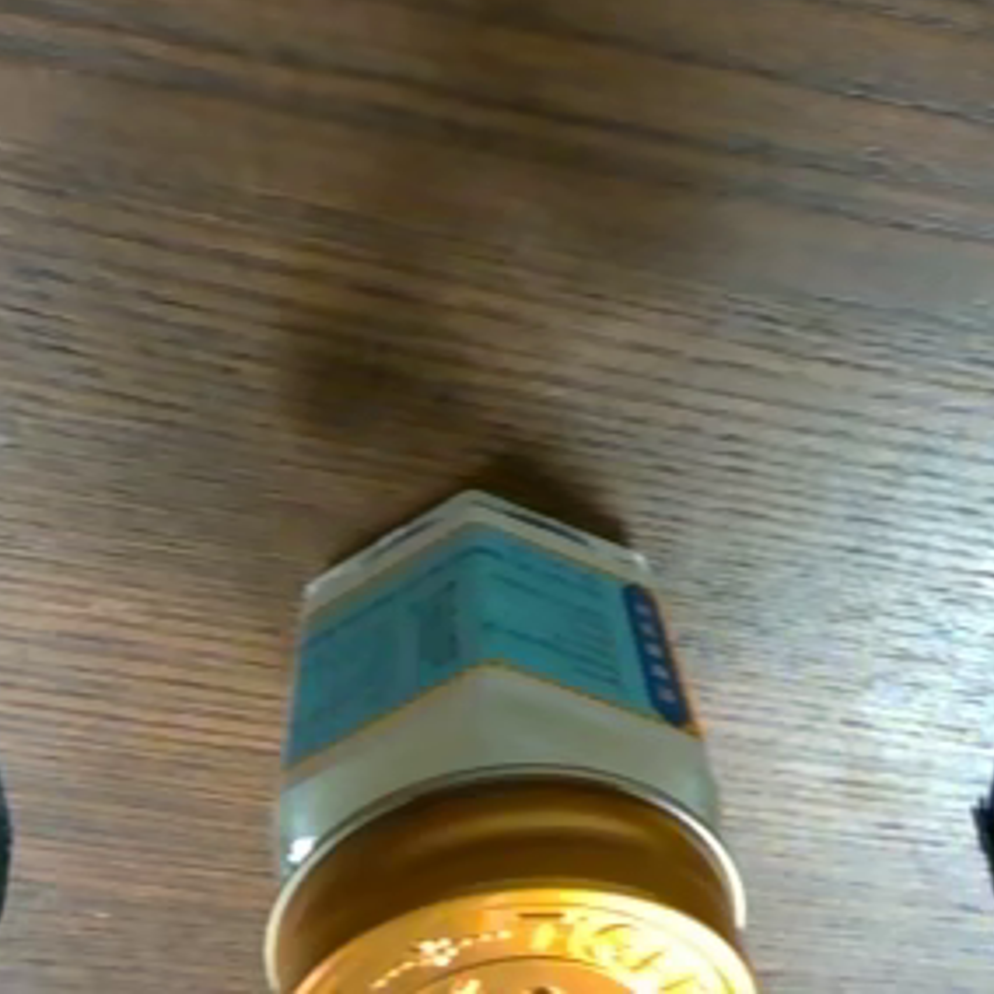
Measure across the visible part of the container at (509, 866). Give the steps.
Physical span ≈ 3.7 cm
Edge pixels: (288, 743), (701, 743)
Apparent span = 701 − 288 = 413 px
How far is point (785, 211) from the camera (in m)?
0.12
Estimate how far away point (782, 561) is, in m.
0.14
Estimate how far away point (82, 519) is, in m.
0.13
